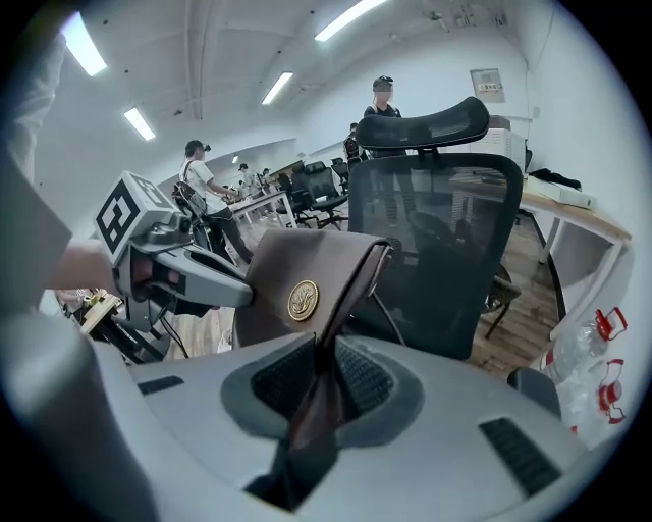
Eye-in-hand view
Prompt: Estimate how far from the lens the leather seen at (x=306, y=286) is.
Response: 12.2 cm

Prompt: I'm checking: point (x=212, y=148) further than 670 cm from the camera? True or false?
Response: false

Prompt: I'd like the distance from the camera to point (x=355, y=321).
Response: 52.0 cm

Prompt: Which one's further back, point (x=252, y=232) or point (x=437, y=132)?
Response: point (x=252, y=232)

